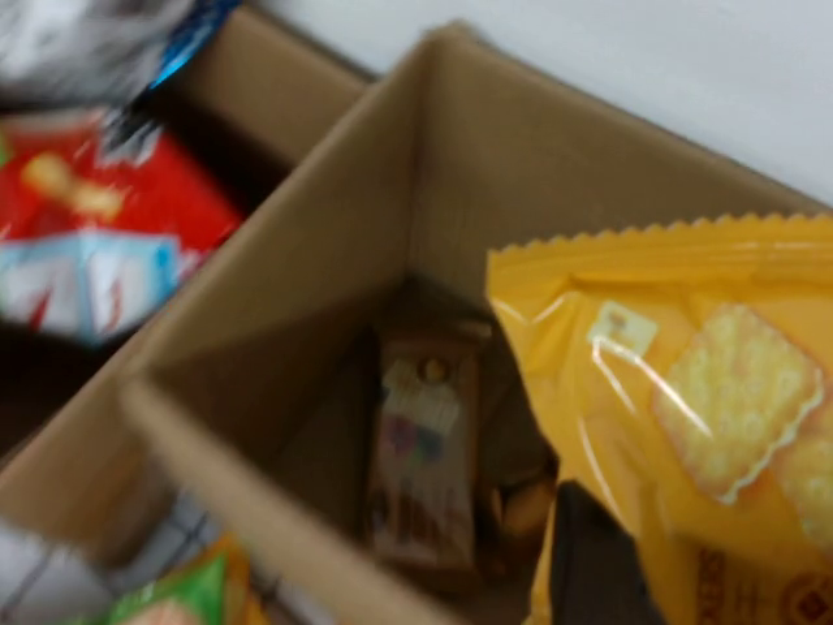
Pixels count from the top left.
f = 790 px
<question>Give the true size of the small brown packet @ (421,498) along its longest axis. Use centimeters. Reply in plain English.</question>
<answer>It comes to about 12.2cm.</answer>
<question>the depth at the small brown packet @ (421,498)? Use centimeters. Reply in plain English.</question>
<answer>About 36.3cm.</answer>
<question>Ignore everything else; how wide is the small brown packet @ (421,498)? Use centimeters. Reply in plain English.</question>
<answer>Just about 4.9cm.</answer>
